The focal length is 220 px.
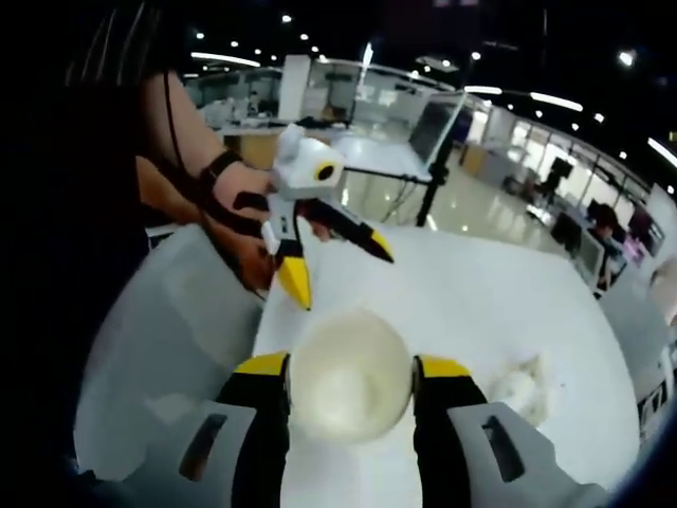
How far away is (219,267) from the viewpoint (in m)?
0.275

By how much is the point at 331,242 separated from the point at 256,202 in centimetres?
25.8

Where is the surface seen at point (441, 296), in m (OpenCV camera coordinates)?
(0.181, 0.076, 0.412)

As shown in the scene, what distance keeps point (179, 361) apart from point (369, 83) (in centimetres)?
624.9

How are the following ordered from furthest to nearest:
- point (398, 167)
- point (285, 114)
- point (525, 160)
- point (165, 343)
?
1. point (285, 114)
2. point (525, 160)
3. point (398, 167)
4. point (165, 343)

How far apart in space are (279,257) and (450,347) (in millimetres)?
298

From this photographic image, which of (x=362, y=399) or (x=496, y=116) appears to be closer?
(x=362, y=399)

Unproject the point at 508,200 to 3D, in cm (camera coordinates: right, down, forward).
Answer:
(344.7, -124.9, 387.7)

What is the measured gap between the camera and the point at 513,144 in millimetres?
3722

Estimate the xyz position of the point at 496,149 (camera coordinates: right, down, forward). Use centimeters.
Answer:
(349.5, -257.2, 403.7)

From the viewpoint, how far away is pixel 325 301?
367 millimetres

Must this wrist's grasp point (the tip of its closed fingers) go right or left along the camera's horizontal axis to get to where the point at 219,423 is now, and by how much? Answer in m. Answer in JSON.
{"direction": "left", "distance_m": 0.051}

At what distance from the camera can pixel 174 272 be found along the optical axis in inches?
7.81

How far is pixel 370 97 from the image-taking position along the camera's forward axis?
15.289 feet

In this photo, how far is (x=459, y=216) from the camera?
9.134 feet

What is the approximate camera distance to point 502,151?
12.956 feet

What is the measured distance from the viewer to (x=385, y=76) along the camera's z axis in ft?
14.011

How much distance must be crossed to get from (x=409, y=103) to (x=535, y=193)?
12.522 ft

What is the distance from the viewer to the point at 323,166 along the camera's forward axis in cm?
24.9

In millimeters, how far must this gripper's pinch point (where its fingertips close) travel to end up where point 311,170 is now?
203

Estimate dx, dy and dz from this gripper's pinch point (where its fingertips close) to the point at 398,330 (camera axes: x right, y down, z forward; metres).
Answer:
(0.067, 0.061, 0.214)

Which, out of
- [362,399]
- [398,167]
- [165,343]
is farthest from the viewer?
[398,167]

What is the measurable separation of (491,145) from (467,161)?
2.941 feet

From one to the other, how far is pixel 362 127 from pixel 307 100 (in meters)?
1.625

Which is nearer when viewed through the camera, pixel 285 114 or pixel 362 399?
pixel 362 399

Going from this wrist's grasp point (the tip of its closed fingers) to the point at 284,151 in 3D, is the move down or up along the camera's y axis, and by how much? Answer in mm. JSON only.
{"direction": "up", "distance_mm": 181}

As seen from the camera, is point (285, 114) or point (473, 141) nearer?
point (473, 141)
